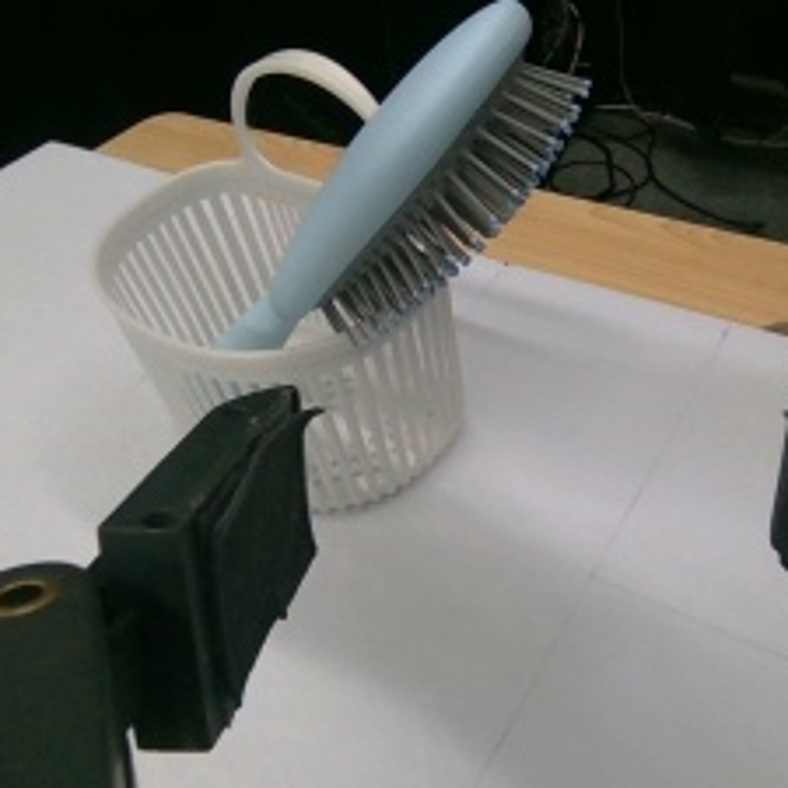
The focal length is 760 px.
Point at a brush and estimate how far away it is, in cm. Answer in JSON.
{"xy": [450, 155], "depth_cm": 17.7}
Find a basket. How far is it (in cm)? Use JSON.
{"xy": [190, 246], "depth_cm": 32.2}
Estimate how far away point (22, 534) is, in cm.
31.1
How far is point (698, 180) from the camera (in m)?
1.630
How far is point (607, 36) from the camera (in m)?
1.773
